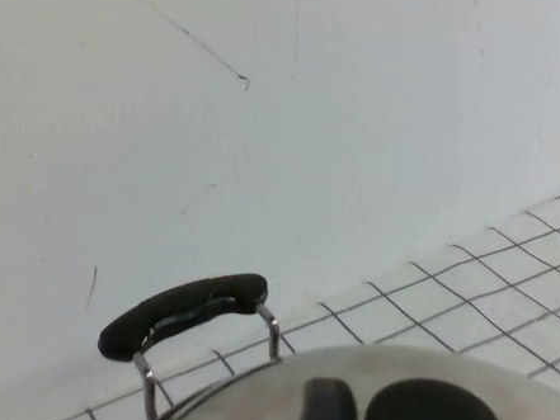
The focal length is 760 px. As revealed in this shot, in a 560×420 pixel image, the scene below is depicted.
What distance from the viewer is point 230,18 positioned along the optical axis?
1.482 ft

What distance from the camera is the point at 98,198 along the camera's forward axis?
441mm

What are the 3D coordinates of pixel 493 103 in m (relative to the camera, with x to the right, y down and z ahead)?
(0.178, -0.089, 0.654)

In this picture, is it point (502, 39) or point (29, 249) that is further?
point (502, 39)

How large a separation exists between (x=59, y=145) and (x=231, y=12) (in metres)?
0.127

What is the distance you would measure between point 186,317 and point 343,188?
0.231 meters

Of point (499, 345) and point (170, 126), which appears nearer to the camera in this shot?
point (170, 126)

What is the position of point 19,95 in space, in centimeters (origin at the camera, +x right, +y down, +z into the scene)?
(-13.2, -5.8, 39.0)

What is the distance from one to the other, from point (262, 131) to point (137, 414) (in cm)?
21.1

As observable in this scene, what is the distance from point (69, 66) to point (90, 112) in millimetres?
28

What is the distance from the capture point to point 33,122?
0.399 m

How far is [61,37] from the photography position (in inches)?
15.48

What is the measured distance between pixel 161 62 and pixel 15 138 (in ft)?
0.302

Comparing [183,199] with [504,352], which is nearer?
[183,199]

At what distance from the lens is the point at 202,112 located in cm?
46.5

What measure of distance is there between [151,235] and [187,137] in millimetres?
66

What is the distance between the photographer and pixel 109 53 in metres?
0.413

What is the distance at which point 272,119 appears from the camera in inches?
19.77

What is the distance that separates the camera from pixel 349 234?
603 mm

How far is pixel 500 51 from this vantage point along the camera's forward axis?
0.633m

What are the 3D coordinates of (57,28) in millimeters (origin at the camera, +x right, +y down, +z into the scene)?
(-112, -92, 391)
